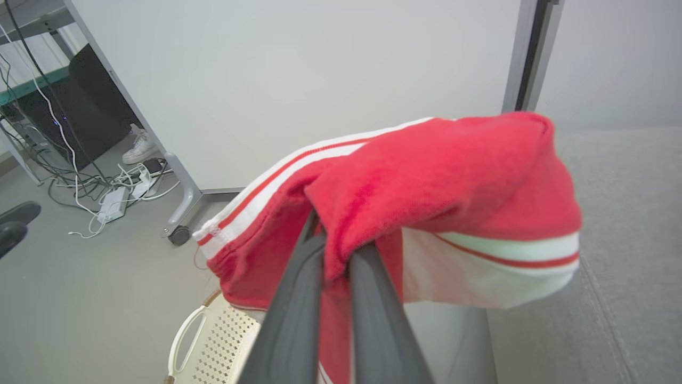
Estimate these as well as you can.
Question: Please report the distance between the lens and point (400, 16).
A: 50.1 centimeters
B: 106.6 centimeters
C: 23.5 centimeters
Answer: A

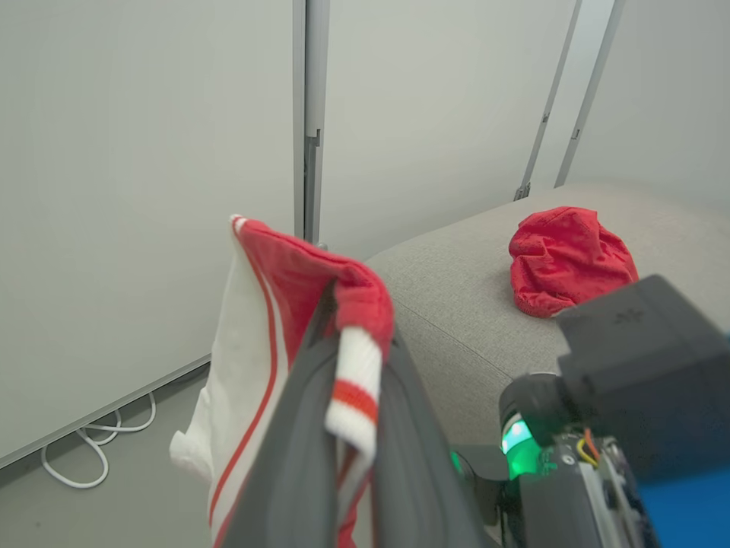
Question: Please report the distance between the lens and the plain red garment at (570, 258).
A: 73.5 centimeters
B: 45.8 centimeters
Answer: B

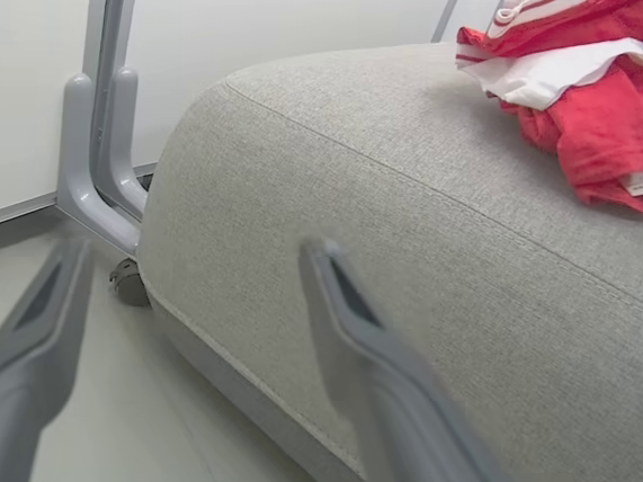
Question: Please report the distance between the lens and the seat at (617, 364).
A: 23.2 centimeters
B: 32.8 centimeters
Answer: B

